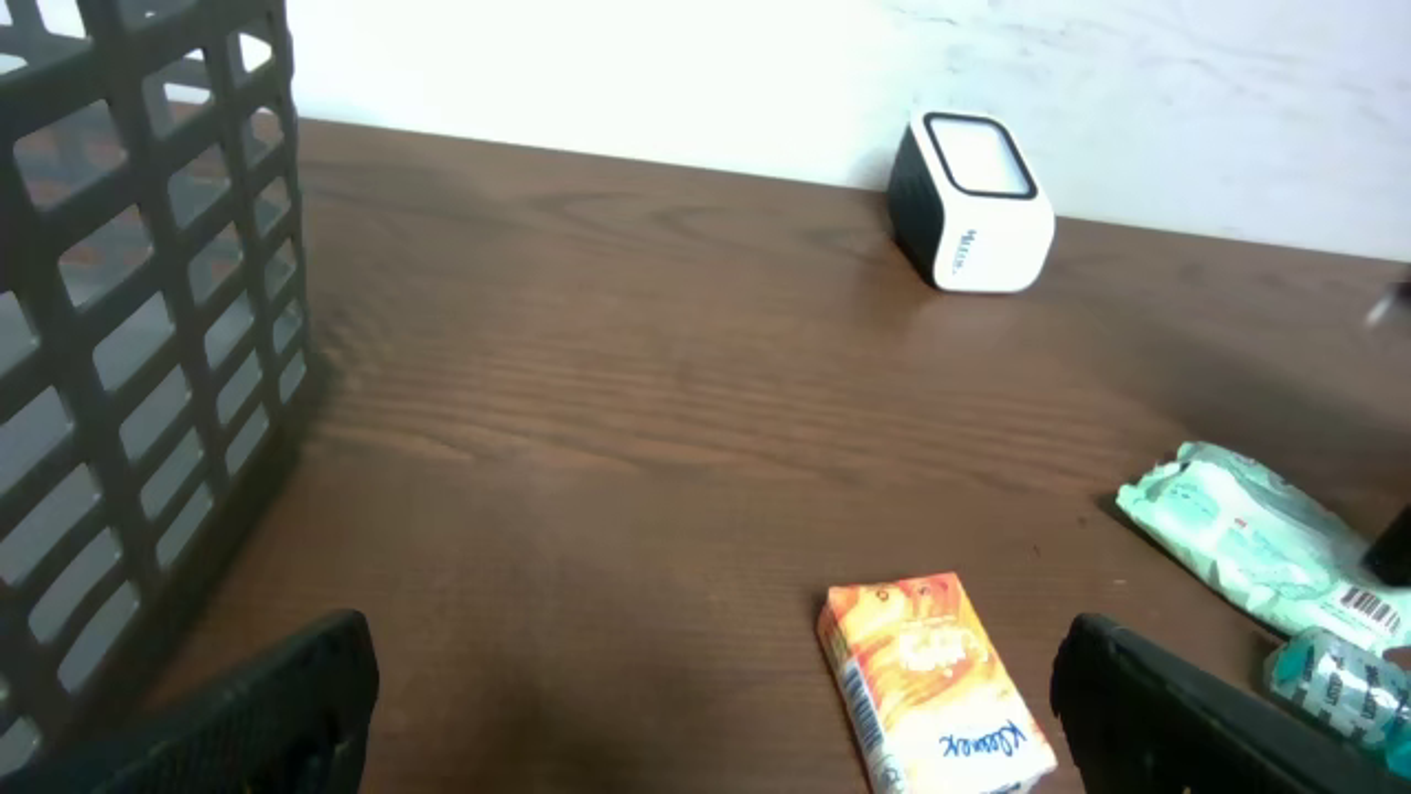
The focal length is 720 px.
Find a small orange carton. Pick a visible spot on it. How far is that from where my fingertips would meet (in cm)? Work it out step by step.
Where the fingertips would meet: pixel (703, 651), depth ≈ 9.5 cm
Small orange carton: pixel (953, 739), depth ≈ 22.6 cm
Ahead = object depth - fingertip depth = 22.6 - 9.5 = 13.1 cm
Right of the fingertips ≈ 7.8 cm
Down from the fingertips ≈ 7.5 cm
Straight-line distance = sqrt(ahead^2 + right^2 + down^2) = sqrt(13.1^2 + 7.8^2 + 7.5^2) = 17.0 cm
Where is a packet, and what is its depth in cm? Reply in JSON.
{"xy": [1257, 539], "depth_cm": 32.3}
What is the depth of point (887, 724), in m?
0.229
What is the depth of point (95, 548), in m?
0.181
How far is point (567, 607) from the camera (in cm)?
26.7
